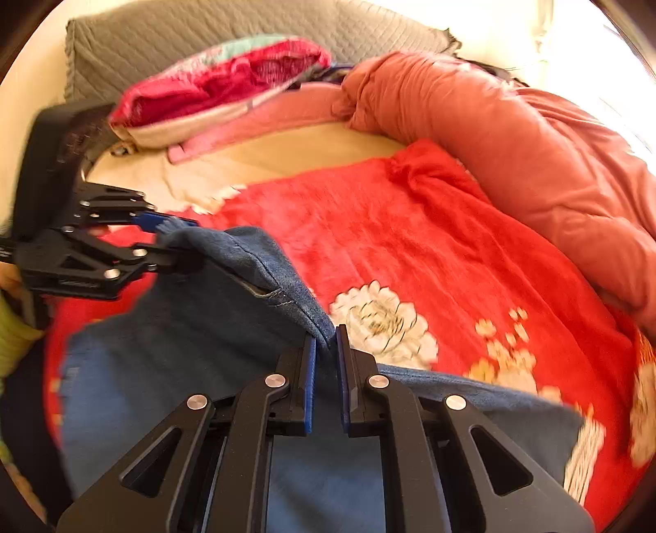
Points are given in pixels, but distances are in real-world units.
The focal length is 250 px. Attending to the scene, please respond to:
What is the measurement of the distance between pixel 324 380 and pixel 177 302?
0.120m

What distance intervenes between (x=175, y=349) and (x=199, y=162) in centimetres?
44.2

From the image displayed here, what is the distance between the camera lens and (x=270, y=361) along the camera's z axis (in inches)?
5.27

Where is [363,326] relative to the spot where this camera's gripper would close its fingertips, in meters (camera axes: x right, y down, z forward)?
(0.033, 0.014, 0.093)

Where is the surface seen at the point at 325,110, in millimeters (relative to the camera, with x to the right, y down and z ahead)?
(0, -479, 648)

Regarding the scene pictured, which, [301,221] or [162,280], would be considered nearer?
[162,280]

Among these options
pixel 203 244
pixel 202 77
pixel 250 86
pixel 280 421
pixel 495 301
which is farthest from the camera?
pixel 250 86

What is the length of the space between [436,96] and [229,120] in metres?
0.482

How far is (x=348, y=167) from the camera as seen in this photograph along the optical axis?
39.6 centimetres

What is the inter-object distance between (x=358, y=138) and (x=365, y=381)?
2.011 feet

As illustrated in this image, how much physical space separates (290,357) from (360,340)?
131 mm

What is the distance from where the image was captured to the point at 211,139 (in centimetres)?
49.5

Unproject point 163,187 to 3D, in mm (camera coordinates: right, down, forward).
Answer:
(-296, -151, 373)

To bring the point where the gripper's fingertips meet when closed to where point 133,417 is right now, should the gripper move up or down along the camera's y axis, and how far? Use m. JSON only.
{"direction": "down", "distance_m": 0.061}

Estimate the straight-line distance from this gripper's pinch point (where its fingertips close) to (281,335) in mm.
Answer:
25

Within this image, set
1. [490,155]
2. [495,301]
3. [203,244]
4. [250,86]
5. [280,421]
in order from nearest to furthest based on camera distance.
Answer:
[280,421] → [203,244] → [495,301] → [490,155] → [250,86]

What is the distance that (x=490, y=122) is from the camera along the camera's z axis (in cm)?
29.3

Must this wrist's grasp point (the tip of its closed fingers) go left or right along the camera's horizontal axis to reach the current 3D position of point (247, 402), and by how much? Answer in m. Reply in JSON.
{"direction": "left", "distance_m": 0.024}

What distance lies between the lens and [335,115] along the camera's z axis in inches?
25.48

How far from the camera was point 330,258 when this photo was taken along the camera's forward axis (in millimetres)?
273

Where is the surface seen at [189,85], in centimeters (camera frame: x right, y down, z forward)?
(-31.9, -43.1, 40.3)

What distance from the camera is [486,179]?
1.090ft

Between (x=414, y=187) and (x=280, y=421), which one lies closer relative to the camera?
(x=280, y=421)

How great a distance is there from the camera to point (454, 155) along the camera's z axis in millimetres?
382

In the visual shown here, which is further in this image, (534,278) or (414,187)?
(414,187)

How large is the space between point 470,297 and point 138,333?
32.3cm

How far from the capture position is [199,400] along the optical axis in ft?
0.203
